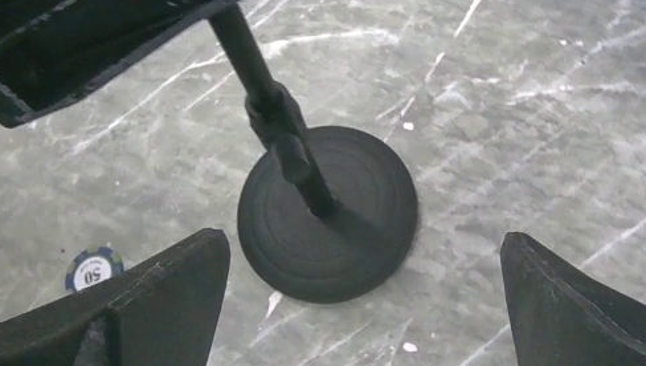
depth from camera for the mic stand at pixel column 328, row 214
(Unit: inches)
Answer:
14.1 in
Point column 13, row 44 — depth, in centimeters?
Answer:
15.9 cm
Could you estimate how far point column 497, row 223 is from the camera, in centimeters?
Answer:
34.6 cm
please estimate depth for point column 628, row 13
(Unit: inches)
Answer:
14.7 in
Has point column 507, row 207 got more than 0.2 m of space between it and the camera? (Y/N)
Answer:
Y
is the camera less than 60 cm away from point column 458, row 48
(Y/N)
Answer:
Y
